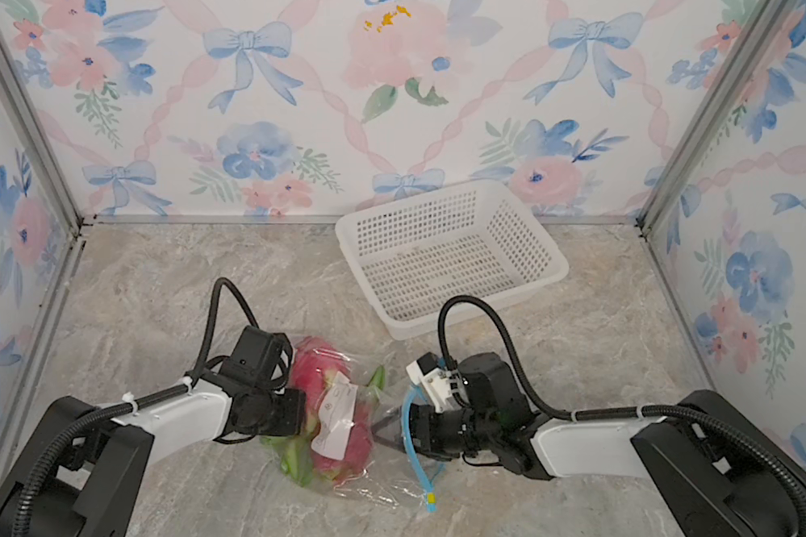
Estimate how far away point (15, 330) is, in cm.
106.6
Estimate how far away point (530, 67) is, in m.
1.009
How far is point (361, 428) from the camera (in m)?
0.839
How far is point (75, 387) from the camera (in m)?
0.991
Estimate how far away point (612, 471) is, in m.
0.595
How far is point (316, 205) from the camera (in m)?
1.232
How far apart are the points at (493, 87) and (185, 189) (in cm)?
61.2
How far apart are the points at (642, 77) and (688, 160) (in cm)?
19.7
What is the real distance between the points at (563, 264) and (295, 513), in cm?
59.9
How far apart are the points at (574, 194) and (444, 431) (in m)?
0.647
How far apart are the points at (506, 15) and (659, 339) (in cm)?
60.7
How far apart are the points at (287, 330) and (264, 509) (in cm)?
30.9
